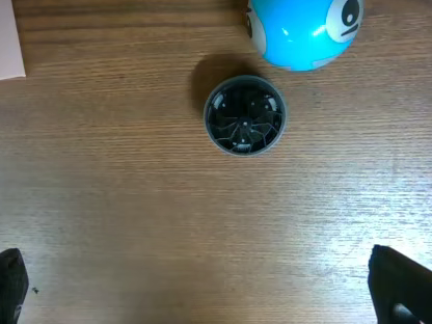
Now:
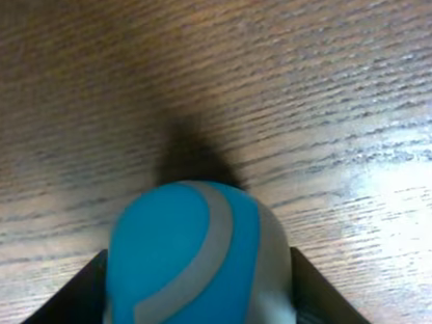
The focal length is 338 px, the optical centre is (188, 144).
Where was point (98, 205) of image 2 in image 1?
out of view
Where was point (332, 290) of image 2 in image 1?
on the gripper
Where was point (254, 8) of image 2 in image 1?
out of view
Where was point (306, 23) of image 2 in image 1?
out of view
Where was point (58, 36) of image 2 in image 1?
out of view
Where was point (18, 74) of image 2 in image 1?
out of view
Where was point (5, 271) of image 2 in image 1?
[154, 32]
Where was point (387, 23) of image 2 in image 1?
out of view
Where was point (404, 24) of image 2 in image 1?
out of view
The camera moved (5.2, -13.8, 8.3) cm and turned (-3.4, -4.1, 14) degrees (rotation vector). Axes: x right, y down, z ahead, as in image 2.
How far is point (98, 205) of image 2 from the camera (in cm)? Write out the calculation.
Match in image 1: out of view, so can't triangulate
Estimated depth ≈ 12.5 cm
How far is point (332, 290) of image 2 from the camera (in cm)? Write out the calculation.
Match in image 1: it moves with the camera, so can't triangulate
Estimated depth ≈ 7.3 cm
